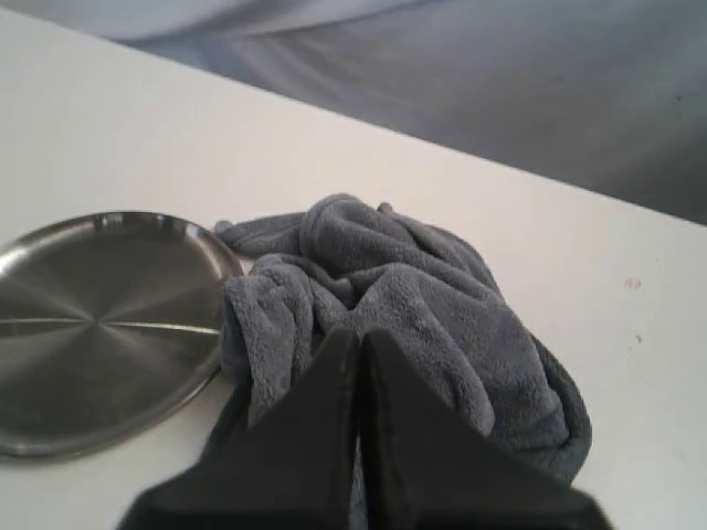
Input: In this image, how far are the gripper's fingertips from the plate at x=101, y=320? No need to be exact.
Output: 44 cm
Input: How big is the gap between the gripper tips and the towel at x=409, y=287? No need to be exact.
Output: 29 cm
